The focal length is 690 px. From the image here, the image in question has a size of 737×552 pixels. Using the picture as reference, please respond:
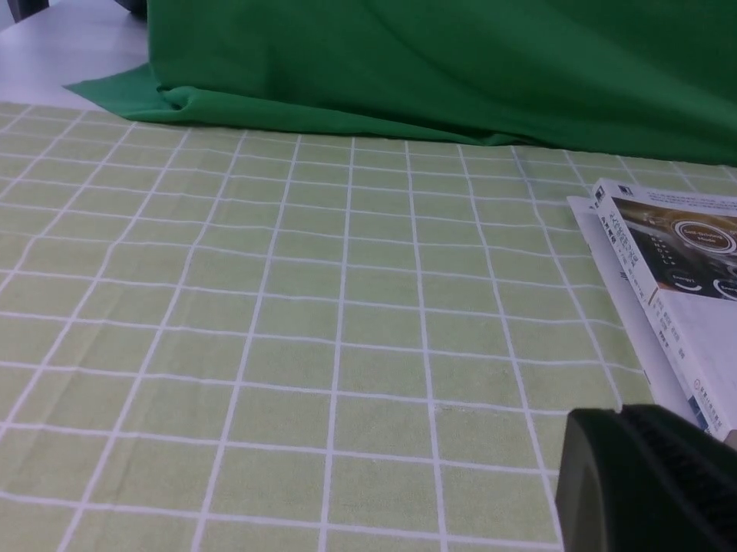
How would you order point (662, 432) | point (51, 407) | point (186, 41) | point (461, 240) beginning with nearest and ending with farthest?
1. point (662, 432)
2. point (51, 407)
3. point (461, 240)
4. point (186, 41)

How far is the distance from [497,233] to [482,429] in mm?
204

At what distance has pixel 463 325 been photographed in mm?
416

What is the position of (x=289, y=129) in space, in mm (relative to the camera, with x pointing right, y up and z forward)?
(-75, 137, 651)

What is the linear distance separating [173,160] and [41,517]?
360mm

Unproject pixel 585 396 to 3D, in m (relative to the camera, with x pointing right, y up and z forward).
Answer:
(0.115, -0.064, 0.370)

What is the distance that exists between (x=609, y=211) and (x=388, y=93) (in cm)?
24.5

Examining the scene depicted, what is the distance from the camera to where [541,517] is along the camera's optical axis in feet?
0.996

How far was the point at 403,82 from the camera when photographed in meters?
0.639

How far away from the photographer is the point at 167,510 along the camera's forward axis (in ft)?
0.964

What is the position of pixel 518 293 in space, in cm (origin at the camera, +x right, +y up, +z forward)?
(9.7, -1.1, 44.9)

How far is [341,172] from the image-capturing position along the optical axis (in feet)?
1.923

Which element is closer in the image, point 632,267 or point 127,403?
point 127,403

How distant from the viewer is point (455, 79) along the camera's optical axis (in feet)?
2.085

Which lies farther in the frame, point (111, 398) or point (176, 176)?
point (176, 176)

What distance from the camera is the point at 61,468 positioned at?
310 millimetres

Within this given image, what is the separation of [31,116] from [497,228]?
44.7 cm

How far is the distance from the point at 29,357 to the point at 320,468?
0.173 m

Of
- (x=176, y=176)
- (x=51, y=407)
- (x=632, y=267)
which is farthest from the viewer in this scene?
(x=176, y=176)

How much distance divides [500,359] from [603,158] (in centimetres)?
32.3

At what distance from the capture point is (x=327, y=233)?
0.500m

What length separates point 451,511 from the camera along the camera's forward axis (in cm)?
30.2
